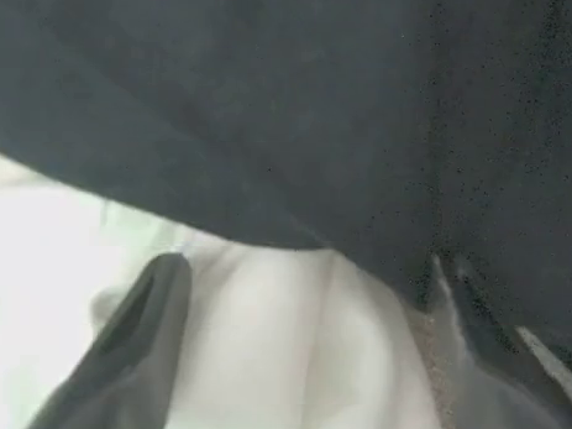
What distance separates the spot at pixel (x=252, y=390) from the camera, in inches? 4.2 in.
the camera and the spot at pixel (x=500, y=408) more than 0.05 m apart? Yes.
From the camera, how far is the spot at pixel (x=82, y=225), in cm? 11.8 cm.
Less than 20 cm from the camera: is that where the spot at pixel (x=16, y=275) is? Yes.
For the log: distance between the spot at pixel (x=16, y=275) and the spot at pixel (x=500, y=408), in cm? 9.3 cm.
